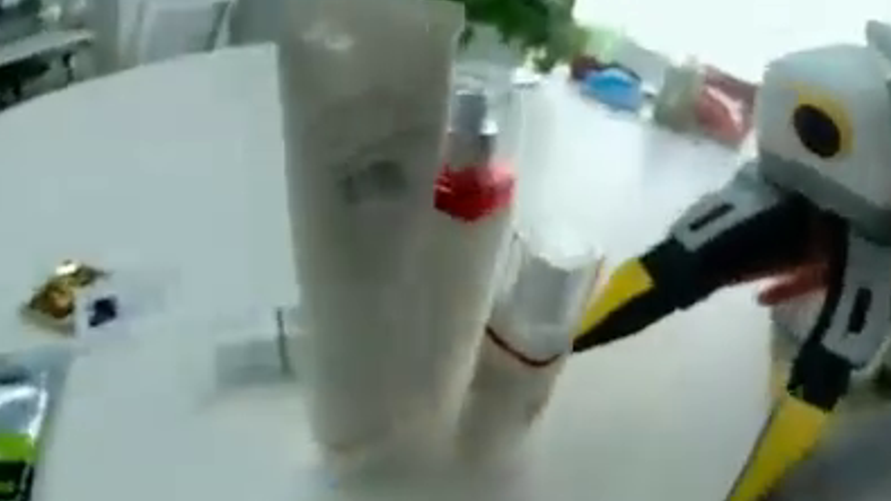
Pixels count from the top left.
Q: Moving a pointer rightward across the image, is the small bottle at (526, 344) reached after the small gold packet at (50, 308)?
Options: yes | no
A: yes
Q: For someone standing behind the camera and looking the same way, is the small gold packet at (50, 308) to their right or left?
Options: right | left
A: left
